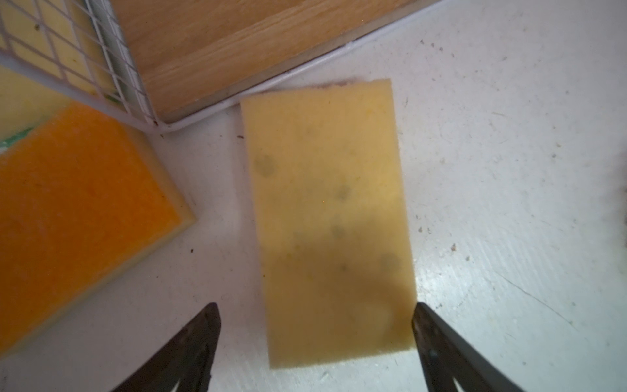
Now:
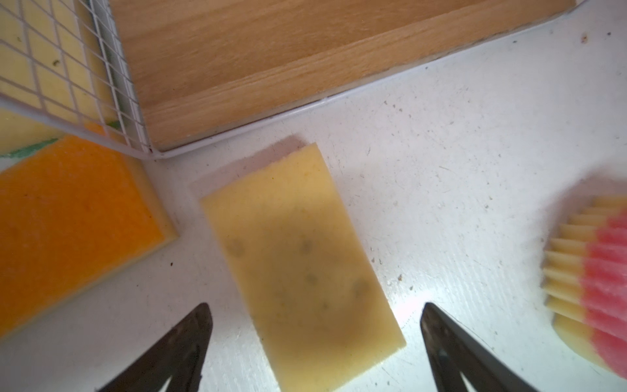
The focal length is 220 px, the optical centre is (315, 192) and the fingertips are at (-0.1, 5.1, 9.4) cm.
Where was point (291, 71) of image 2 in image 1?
[309, 10]
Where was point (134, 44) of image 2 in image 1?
[125, 0]
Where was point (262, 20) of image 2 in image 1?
out of view
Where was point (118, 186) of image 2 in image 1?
[123, 163]
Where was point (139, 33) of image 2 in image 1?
out of view
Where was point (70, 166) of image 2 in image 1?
[67, 146]
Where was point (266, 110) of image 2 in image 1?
[283, 61]
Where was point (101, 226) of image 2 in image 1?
[109, 211]
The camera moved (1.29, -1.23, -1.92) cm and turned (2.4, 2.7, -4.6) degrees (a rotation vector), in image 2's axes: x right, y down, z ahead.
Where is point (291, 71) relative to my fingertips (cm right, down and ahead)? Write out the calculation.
In image 1: (309, 10)
Lens distortion: small
Without the rotation = (309, 10) rotated by (-2.4, -2.7, 4.6) degrees = (313, 25)
Shift in y = 25 − 71 = -46 px
Pixels from centre = 25 − 192 = -167 px
Depth = (focal length × move down − pixels from centre × move ahead) / shift = (220 × (-1.23) − (-167) × (-1.92)) / (-46) = (-270.6 − 320.64) / (-46) = -591.24 / (-46) = 12.9 cm
Right of the camera ≈ -1.4 cm
Down from the camera ≈ -6.7 cm
Offset = (right, down, depth) − fingertips = (-1.4, -6.7, 12.9) − (-0.1, 5.1, 9.4) = (-1.3, -11.8, 3.5) cm
Between the fingers? no
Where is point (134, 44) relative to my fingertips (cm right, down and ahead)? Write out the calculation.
In image 1: (125, 0)
Lens distortion: small
Without the rotation = (125, 0) rotated by (-2.4, -2.7, 4.6) degrees = (130, -6)
Shift in y = -6 − 44 = -50 px
Pixels from centre = -6 − 192 = -198 px
Depth = (focal length × move down − pixels from centre × move ahead) / shift = (220 × (-1.23) − (-198) × (-1.92)) / (-50) = (-270.6 − 380.16) / (-50) = -650.76 / (-50) = 13.0 cm
Right of the camera ≈ -10.8 cm
Down from the camera ≈ -8.2 cm
Offset = (right, down, depth) − fingertips = (-10.8, -8.2, 13.0) − (-0.1, 5.1, 9.4) = (-10.7, -13.3, 3.6) cm
Between the fingers? no
